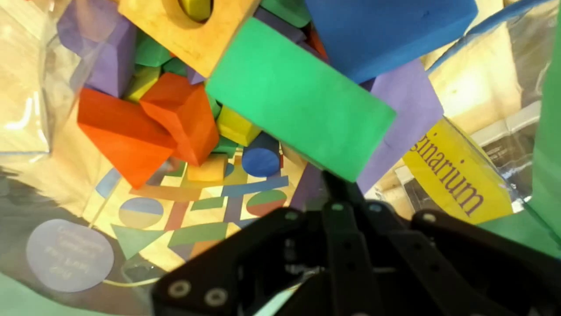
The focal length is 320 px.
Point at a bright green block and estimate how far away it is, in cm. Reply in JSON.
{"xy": [273, 82], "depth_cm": 14.4}
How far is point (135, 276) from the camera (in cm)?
23.8
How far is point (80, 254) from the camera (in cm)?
22.7
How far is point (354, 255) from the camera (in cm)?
9.1
